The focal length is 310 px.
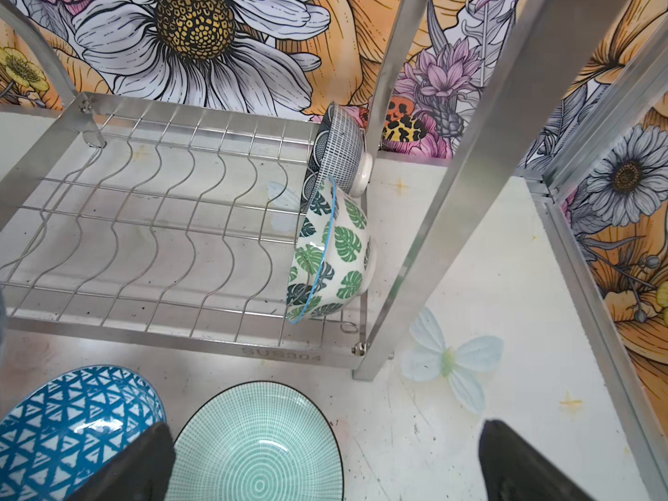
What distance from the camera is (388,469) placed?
10.41 inches

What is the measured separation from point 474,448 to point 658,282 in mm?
306

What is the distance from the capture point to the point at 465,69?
1.422 ft

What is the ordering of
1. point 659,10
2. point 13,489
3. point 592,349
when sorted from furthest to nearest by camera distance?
point 659,10
point 592,349
point 13,489

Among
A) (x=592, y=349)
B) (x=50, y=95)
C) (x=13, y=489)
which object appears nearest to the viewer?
(x=13, y=489)

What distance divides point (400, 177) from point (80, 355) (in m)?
0.43

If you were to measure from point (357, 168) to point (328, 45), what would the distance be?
0.643 ft

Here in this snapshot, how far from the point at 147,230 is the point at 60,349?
0.463 ft

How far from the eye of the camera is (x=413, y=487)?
0.850 feet

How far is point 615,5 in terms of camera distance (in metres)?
0.08

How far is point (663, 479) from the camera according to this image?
1.000 ft

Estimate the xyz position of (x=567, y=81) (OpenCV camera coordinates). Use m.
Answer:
(0.065, -0.044, 0.091)

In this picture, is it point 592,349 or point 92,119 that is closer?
point 592,349

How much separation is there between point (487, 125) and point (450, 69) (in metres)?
0.40

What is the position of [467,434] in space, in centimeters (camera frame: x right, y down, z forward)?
(12.2, 15.9, 28.7)

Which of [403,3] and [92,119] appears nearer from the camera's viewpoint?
[403,3]

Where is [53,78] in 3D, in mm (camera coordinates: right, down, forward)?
(-328, -189, 365)

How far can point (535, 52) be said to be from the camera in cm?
8.7

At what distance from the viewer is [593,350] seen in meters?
0.35

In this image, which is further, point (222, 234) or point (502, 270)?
point (502, 270)

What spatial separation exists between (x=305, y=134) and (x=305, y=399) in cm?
32.0

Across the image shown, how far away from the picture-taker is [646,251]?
1.309 ft

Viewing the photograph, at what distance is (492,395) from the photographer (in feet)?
1.02
